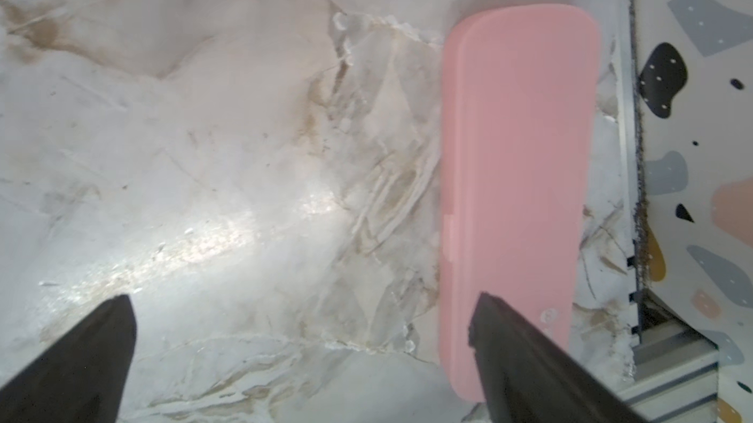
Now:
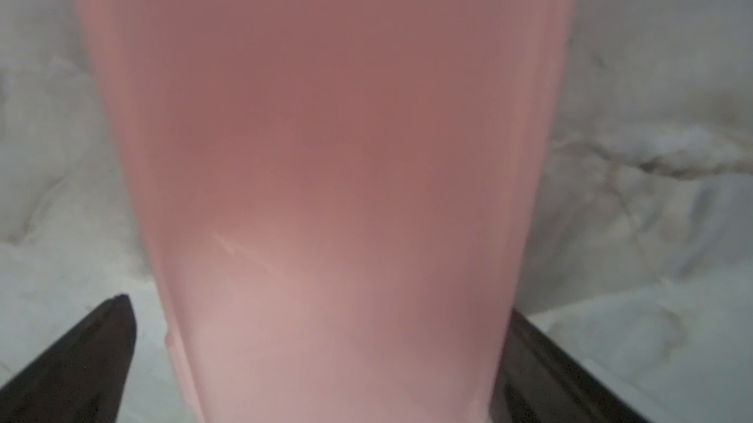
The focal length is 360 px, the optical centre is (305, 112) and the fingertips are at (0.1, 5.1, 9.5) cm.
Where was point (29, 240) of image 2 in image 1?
[171, 77]
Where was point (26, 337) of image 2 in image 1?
[129, 160]
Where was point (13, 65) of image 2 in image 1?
out of view
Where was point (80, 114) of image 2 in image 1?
out of view
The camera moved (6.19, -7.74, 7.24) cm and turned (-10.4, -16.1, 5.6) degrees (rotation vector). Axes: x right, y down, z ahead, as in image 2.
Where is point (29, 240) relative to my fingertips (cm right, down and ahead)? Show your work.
In image 1: (171, 77)
Lens distortion: small
Corrected for the turn = (171, 77) rotated by (10.4, 16.1, -5.6) degrees = (270, 21)
Parallax in x = 270 - 29 = 241 px
Pixels from centre = 270 - 305 = -35 px
Depth = (focal length * move right - pixels from centre * move ahead) / parallax = (360 * 6.19 - (-35) * 7.24) / 241 = (2228.4 - (-253.4)) / 241 = 2481.8 / 241 = 10.3 cm
Right of the camera: about -7.9 cm
Down from the camera: about 3.4 cm
From the fingertips = (right, down, depth) - fingertips = (-7.9, 3.4, 10.3) - (0.1, 5.1, 9.5) = (-8.0, -1.7, 0.8) cm
Is that point where the fingertips would close? no
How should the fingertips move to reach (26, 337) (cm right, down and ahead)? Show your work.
In image 1: (129, 160)
Lens distortion: small
Corrected for the turn = (129, 160) rotated by (10.4, 16.1, -5.6) degrees = (245, 103)
Parallax in y = 103 - 337 = -234 px
Pixels from centre = 103 - 112 = -9 px
Depth = (focal length * move down - pixels from centre * move ahead) / parallax = (360 * (-7.74) - (-9) * 7.24) / (-234) = (-2786.4 - (-65.16)) / (-234) = -2721.24 / (-234) = 11.6 cm
Right of the camera: about -9.0 cm
Down from the camera: about 6.8 cm
From the fingertips = (right, down, depth) - fingertips = (-9.0, 6.8, 11.6) - (0.1, 5.1, 9.5) = (-9.1, 1.7, 2.1) cm
Is that point where the fingertips would close? no
